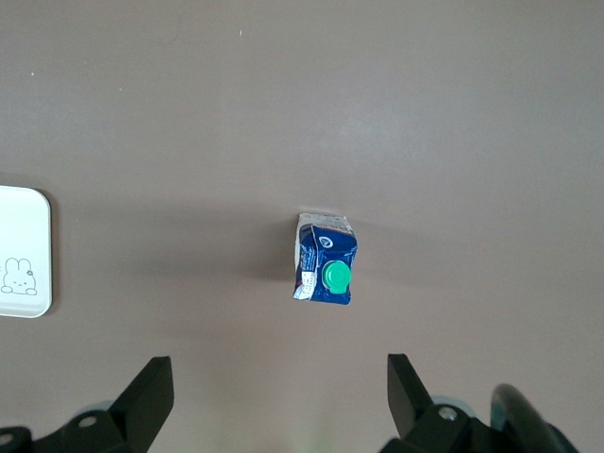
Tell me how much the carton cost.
Can't tell from the photo.

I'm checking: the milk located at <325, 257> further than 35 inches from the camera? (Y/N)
N

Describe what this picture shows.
A small blue and white carton with a green cap stands on a plain greyish surface, with a white object bearing a bunny-like drawing at the left edge and two black gripper fingers at the bottom.

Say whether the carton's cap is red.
No, the cap is green.

